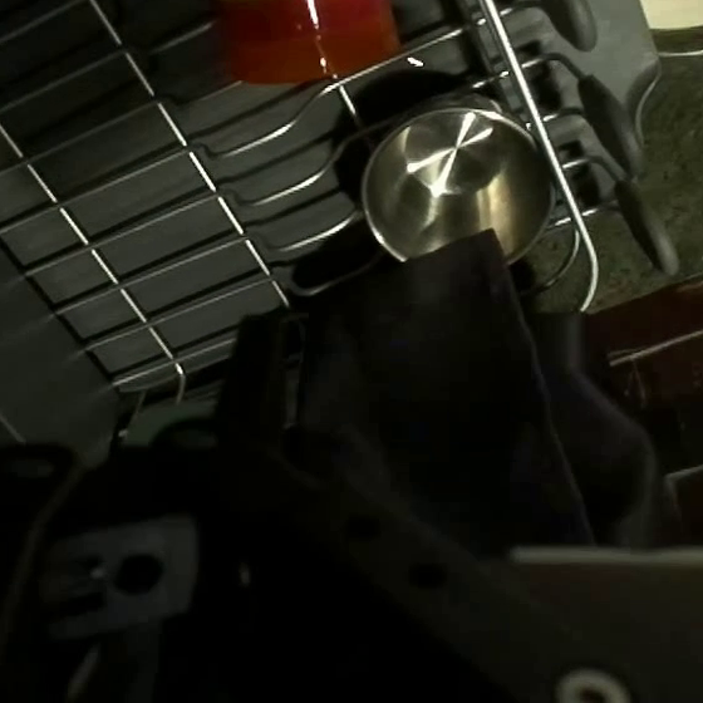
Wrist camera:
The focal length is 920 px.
the small shiny metal bowl est. width: 9.0 cm.
